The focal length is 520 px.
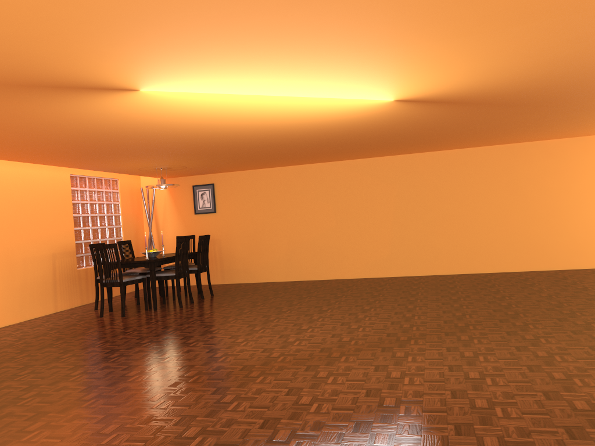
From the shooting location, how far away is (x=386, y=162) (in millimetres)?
7299

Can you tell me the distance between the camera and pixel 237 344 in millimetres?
3926

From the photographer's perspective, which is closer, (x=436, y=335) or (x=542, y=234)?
(x=436, y=335)

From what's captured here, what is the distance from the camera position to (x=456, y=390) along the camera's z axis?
8.47 ft

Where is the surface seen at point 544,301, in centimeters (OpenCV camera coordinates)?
(225, 72, 471)

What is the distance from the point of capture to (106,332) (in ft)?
15.6

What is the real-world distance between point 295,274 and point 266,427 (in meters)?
5.39

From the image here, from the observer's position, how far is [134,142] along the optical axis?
4.65m

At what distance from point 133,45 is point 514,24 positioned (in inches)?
66.2

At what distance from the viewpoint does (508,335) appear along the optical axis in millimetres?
3592

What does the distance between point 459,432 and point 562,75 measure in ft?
7.91

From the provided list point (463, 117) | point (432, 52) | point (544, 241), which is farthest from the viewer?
point (544, 241)

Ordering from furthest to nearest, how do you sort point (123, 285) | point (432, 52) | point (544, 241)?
point (544, 241)
point (123, 285)
point (432, 52)

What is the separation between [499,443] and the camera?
6.46 feet

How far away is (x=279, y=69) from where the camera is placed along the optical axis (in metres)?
2.73

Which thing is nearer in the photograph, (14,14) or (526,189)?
(14,14)

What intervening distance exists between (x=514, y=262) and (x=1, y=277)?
6.23 m

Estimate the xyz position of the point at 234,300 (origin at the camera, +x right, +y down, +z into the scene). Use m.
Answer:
(-0.76, 0.93, 6.17)

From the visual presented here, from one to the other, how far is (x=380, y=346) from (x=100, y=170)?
4529 millimetres

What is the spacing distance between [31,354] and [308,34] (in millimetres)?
3396

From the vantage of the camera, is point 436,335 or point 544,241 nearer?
point 436,335

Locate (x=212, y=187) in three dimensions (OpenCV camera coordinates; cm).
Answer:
(-130, -55, 795)

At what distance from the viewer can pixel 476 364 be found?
2.98 m
